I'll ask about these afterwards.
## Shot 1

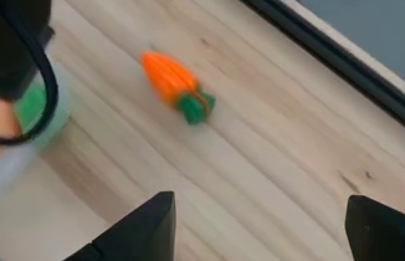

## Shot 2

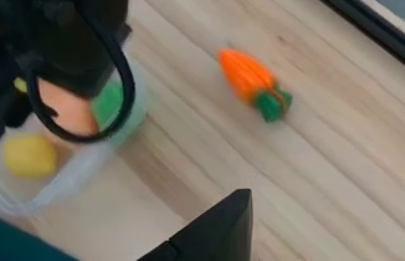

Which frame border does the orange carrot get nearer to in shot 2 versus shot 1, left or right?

right

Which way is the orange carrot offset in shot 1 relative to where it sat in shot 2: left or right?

left

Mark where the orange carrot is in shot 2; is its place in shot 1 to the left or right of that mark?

left

